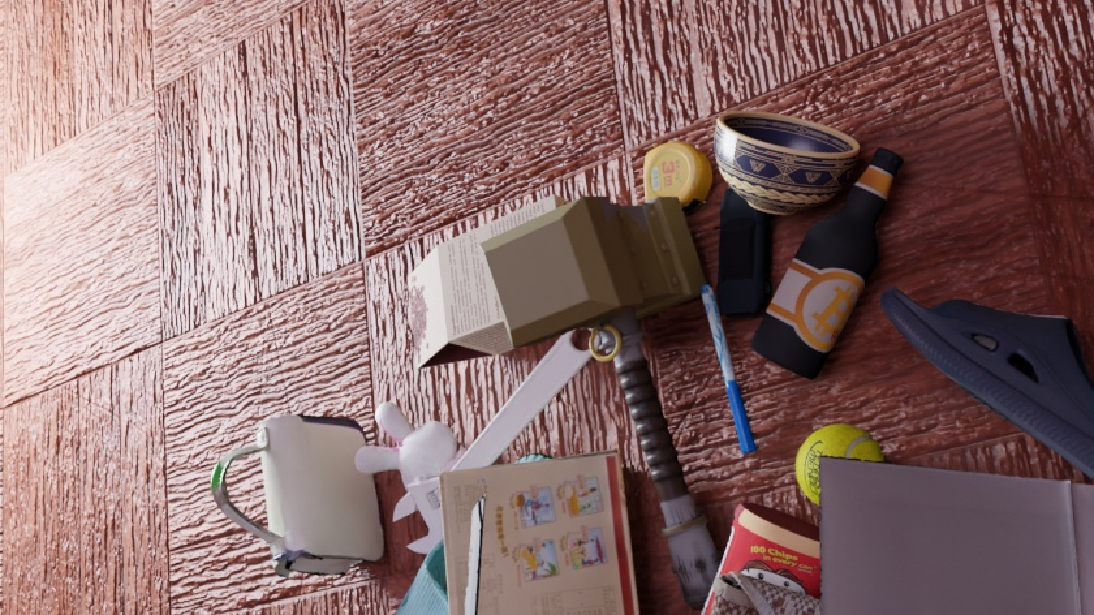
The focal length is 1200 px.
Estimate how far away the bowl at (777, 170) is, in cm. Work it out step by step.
Edges: (714, 158), (859, 158)
True size parallel to the image plane ≈ 11.4 cm
Size in the image = 859 - 714 = 145 px
Depth = focal length * true size / size in the image = 1200 * 11.4 / 145 = 94.3 cm
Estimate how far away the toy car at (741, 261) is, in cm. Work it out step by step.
Edges: (733, 190), (731, 317)
True size parallel to the image plane ≈ 10.4 cm
Size in the image = sqrt((733 - 731)^2 + (317 - 190)^2) = 127 px
Depth = focal length * true size / size in the image = 1200 * 10.4 / 127 = 98.3 cm
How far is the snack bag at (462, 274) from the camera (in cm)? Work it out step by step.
Edges: (559, 197), (417, 365)
True size parallel to the image plane ≈ 20.2 cm
Size in the image = sqrt((559 - 417)^2 + (365 - 197)^2) = 220 px
Depth = focal length * true size / size in the image = 1200 * 20.2 / 220 = 110.2 cm
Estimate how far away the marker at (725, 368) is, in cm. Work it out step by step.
Edges: (704, 284), (749, 454)
True size parallel to the image plane ≈ 14.3 cm
Size in the image = sqrt((749 - 704)^2 + (454 - 284)^2) = 176 px
Depth = focal length * true size / size in the image = 1200 * 14.3 / 176 = 97.5 cm
